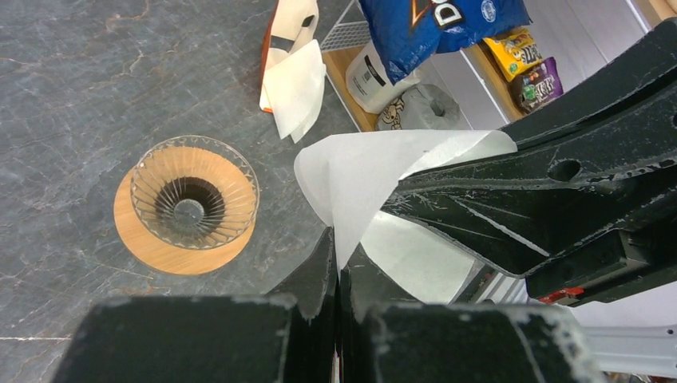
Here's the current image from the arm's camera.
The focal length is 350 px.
How far is the spot at (192, 155) from the spot at (637, 128)? Use cm. 31.4 centimeters
How far is it from the spot at (466, 300) over to the spot at (144, 61)? Use cm. 66.9 centimeters
Pick the nearer of the spot at (637, 128) and the spot at (524, 93). the spot at (637, 128)
